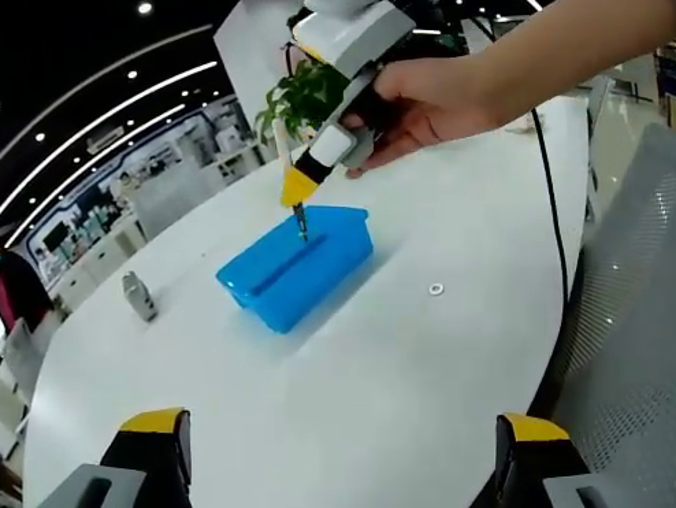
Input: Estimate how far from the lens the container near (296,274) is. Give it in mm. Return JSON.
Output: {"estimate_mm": 281}
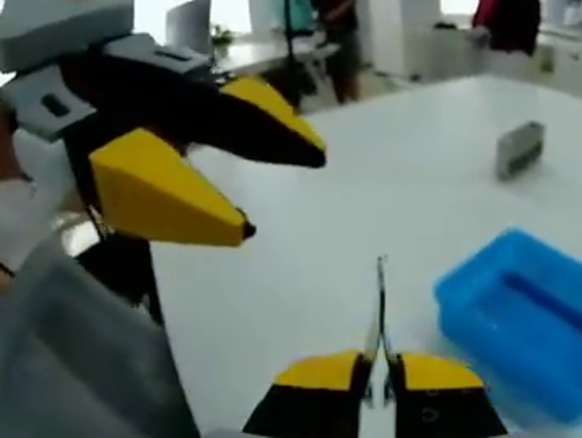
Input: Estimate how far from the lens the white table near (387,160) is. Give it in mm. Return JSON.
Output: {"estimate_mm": 572}
